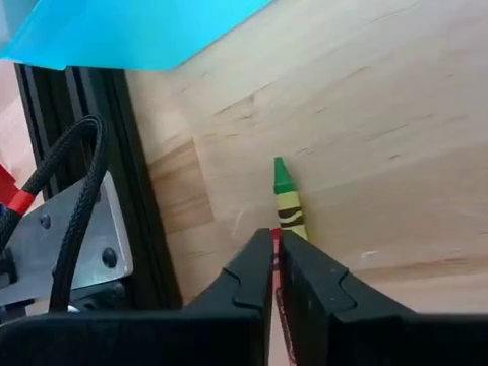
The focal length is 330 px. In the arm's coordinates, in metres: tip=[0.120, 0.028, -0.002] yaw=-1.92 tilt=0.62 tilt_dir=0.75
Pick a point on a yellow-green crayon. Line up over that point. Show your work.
Yellow-green crayon: pixel (289, 206)
Spot straight below the gripper: (297, 233)
Offset right in the image ≈ -0.001 m
Offset up in the image ≈ 0.011 m
Image right, in the arm's axes = (cos(yaw), sin(yaw)) = (cos(-1.92), sin(-1.92)) = (-0.342, -0.940)
Image up, in the arm's axes = (-sin(yaw), cos(yaw)) = (0.940, -0.342)
Move = offset right × image right + offset up × image up = -0.001 × (-0.342, -0.940) + 0.011 × (0.940, -0.342) = (0.011, -0.003) m
Goal = tip + move = (0.120, 0.028) + (0.011, -0.003) = (0.131, 0.025) m
Length of the move = √(0.011² + (-0.003)²) = 0.011 m
Lined up before the move (within 0.02 m)? 0.011 < 0.02, so yes
